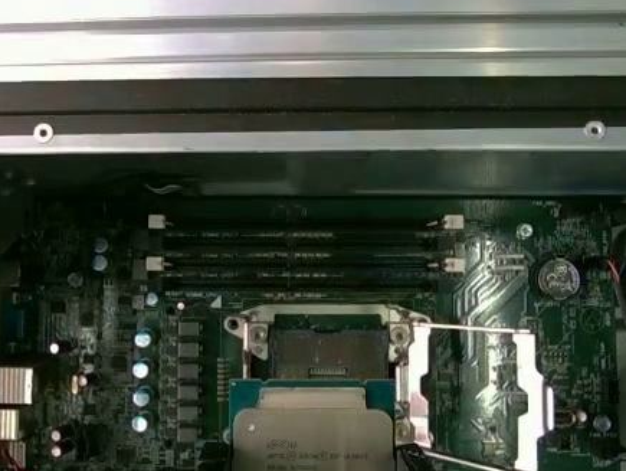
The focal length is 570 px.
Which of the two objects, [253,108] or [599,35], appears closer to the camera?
[253,108]

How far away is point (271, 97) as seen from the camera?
0.141 metres

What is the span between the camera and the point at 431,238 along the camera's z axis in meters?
0.287

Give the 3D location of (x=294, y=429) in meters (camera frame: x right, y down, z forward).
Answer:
(-0.005, 0.052, 0.153)

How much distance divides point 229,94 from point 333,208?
0.154m

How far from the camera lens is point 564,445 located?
0.282 metres

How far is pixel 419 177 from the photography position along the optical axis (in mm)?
251

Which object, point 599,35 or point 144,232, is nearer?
point 144,232

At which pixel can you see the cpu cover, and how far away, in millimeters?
(474,382), 287 millimeters

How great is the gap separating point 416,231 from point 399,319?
0.044m

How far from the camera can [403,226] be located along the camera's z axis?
28.9 centimetres

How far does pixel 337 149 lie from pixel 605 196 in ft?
0.677

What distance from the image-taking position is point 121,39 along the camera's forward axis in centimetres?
31.6

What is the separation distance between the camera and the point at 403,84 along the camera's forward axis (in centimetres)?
14.2

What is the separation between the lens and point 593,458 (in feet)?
0.940

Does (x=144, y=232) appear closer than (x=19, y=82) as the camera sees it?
No

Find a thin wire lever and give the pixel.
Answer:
(462,461)

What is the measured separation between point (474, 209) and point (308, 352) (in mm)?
110

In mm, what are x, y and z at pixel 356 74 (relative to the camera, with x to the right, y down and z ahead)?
(23, -89, 316)
